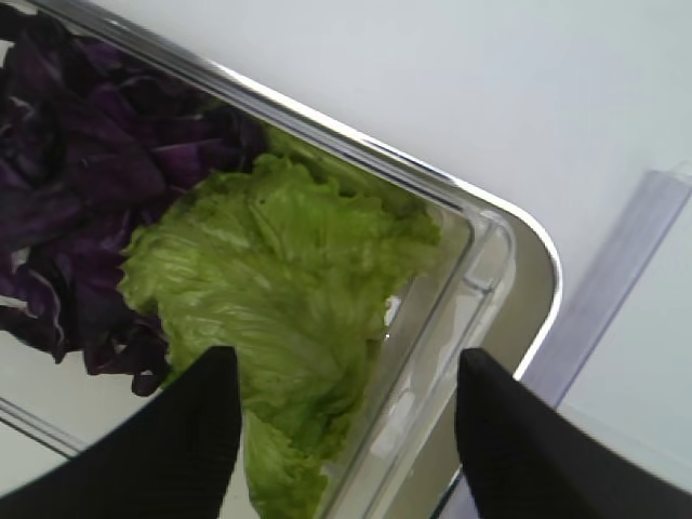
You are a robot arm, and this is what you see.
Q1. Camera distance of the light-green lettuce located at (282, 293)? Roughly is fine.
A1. 7 in

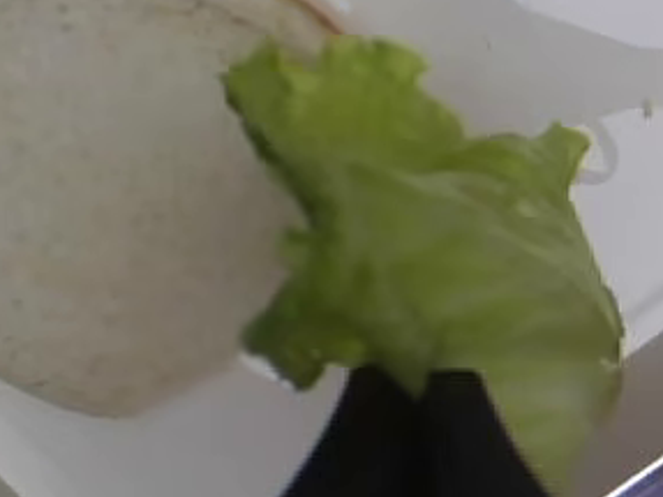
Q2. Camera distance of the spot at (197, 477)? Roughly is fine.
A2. 9 in

